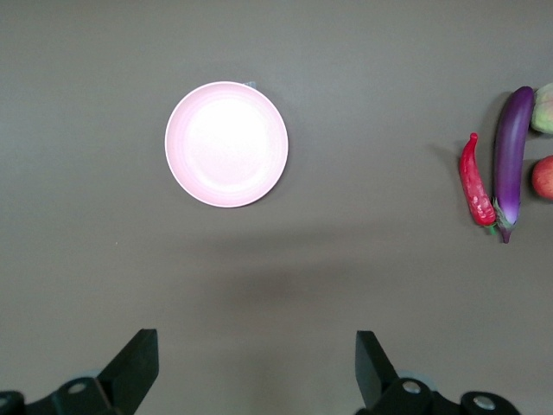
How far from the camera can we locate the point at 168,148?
535 millimetres

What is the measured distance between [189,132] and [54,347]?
0.478 m

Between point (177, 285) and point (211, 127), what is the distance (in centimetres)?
28.4

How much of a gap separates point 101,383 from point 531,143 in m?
0.672

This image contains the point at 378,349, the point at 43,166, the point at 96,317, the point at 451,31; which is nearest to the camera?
the point at 378,349

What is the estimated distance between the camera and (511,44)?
1.719 ft

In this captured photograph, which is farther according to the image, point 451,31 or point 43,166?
point 43,166

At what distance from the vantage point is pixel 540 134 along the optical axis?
21.59 inches

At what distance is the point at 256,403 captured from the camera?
0.634m

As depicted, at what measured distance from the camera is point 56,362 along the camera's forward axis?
0.629m

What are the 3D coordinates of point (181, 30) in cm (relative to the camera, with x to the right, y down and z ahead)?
(-15.5, -28.8, 52.9)

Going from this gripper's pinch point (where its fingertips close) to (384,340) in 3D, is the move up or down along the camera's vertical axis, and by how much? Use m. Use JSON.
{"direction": "down", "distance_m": 0.172}

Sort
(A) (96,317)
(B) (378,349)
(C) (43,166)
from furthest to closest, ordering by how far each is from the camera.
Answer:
(A) (96,317) > (C) (43,166) > (B) (378,349)

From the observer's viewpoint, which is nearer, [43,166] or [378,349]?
[378,349]

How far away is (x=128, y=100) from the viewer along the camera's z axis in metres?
0.548

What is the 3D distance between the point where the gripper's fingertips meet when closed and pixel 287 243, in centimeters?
41.8

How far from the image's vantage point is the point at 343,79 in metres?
0.537

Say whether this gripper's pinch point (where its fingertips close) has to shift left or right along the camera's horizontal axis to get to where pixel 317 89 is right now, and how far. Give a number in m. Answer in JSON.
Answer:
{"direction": "right", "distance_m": 0.072}

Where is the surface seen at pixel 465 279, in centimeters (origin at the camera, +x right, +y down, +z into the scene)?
(32.8, 12.1, 58.7)

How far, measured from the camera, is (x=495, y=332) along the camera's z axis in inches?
23.66

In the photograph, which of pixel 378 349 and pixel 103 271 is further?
pixel 103 271

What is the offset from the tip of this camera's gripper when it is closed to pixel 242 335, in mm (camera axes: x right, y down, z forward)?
(-57, 164, 447)

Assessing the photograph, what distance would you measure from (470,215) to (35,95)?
757mm

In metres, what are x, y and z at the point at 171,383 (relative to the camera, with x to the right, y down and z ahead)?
(-0.204, 0.326, 0.630)

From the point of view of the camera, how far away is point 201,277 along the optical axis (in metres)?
0.595

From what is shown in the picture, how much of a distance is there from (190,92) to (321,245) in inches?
13.29

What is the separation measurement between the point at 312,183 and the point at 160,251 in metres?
0.291
